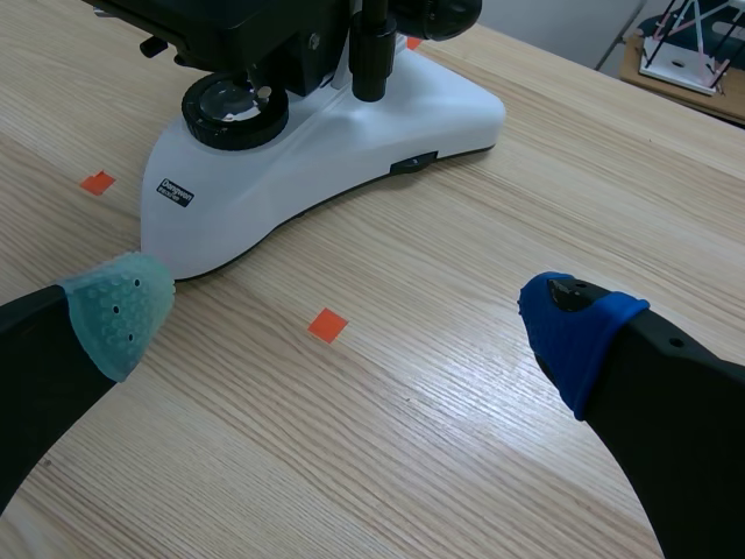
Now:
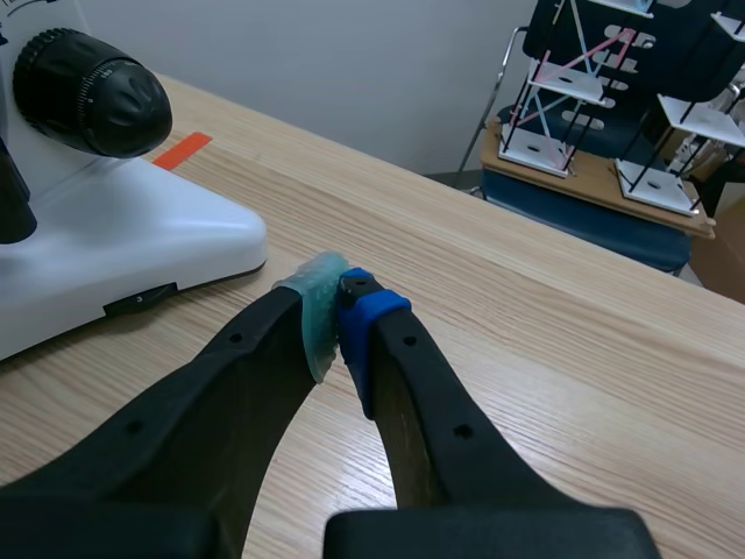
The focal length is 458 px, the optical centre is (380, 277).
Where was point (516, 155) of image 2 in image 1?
[659, 71]
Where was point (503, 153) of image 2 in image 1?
[645, 68]
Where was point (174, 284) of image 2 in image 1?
[435, 153]
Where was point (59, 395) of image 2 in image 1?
[365, 228]
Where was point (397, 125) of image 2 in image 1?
[524, 39]
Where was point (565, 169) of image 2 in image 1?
[713, 86]
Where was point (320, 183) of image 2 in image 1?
[523, 80]
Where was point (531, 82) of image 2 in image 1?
out of view
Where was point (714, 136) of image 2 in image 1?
out of view
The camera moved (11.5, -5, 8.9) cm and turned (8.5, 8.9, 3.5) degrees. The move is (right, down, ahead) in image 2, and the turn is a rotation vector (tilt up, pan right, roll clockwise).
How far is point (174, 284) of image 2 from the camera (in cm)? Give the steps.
Match in image 1: (435, 153)
Lens distortion: small
Corrected for the turn = (435, 153) rotated by (-8.5, -8.9, -3.5) degrees = (358, 223)
Shift in x = 358 − 174 = 184 px
Pixels from centre = 358 − 380 = -22 px
Depth = (focal length × move right − pixels from centre × move ahead) ÷ shift = (458 × 11.5 − (-22) × 8.9) ÷ 184 = (5267 − (-195.8)) ÷ 184 = 5462.8 ÷ 184 = 29.7 cm
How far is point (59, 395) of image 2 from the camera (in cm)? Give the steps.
Match in image 1: (365, 228)
Lens distortion: small
Corrected for the turn = (365, 228) rotated by (-8.5, -8.9, -3.5) degrees = (292, 299)
Shift in x = 292 − 59 = 233 px
Pixels from centre = 292 − 380 = -88 px
Depth = (focal length × move right − pixels from centre × move ahead) ÷ shift = (458 × 11.5 − (-88) × 8.9) ÷ 233 = (5267 − (-783.2)) ÷ 233 = 6050.2 ÷ 233 = 26.0 cm
